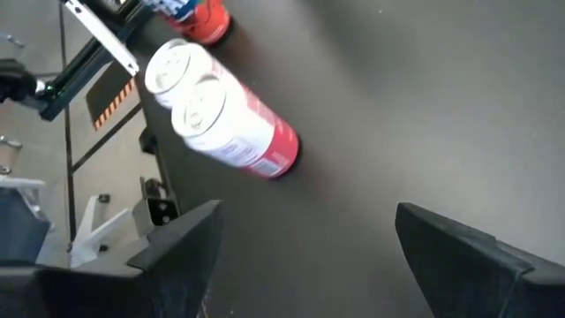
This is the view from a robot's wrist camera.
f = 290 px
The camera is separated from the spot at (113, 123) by 79.6 in.
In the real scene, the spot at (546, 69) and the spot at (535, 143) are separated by 2.5 in, point to point.
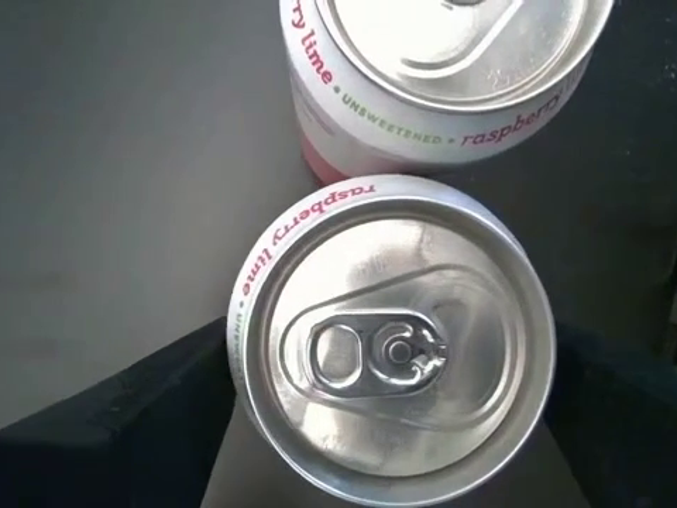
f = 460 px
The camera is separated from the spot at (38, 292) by 7.7 in.
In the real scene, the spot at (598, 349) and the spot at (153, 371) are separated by 3.1 in, point to point.
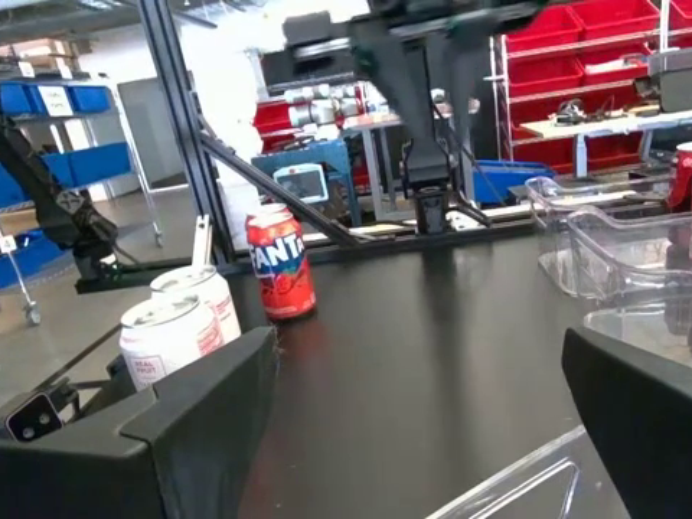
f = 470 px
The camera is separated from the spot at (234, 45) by 139.3 in.
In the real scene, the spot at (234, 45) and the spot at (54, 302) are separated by 90.0 in, point to point.
